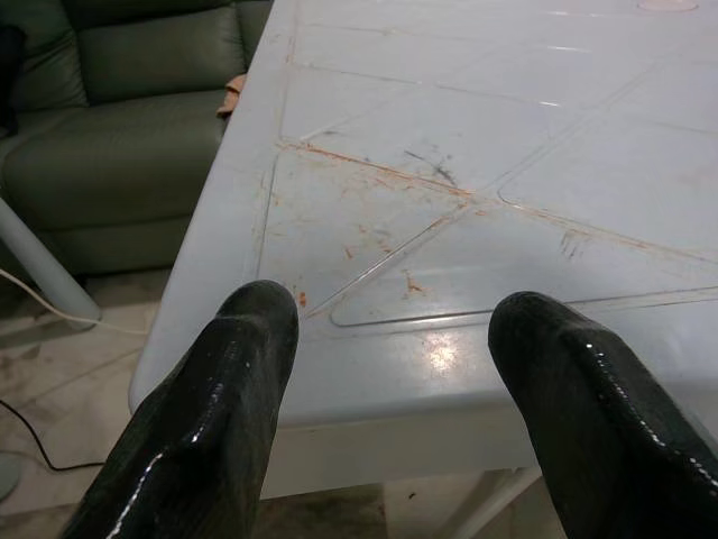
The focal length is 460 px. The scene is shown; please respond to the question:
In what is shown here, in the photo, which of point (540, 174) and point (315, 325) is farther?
point (540, 174)

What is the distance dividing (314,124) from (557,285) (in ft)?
0.605

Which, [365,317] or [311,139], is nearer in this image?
[365,317]

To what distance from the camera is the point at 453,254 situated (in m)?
0.180

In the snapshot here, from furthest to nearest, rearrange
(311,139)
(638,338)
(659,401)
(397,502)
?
(397,502), (311,139), (638,338), (659,401)

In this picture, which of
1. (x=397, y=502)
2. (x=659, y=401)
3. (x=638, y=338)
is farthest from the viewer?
(x=397, y=502)

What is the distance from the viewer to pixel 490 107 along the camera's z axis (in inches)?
11.13

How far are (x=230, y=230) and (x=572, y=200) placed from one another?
0.508ft

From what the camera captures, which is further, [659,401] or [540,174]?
[540,174]

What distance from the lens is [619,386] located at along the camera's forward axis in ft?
0.212

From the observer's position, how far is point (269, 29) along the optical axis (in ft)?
1.587

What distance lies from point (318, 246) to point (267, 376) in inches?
4.45

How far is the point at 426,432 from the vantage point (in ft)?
0.466

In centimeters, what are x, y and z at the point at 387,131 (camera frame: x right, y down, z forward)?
(1.5, -8.1, 26.7)

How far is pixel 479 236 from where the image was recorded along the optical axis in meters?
0.187

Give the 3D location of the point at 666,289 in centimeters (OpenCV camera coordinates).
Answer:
(10.8, 0.7, 15.8)

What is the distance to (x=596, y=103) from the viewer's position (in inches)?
10.81

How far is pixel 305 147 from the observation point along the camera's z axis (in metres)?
0.260

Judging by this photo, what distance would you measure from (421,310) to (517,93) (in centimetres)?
20.6

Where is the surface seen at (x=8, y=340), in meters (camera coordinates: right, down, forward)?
(-0.886, 0.183, 1.120)

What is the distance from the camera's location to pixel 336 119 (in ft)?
0.941

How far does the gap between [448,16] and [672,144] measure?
31.9 cm

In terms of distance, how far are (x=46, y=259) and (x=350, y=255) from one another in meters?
1.102
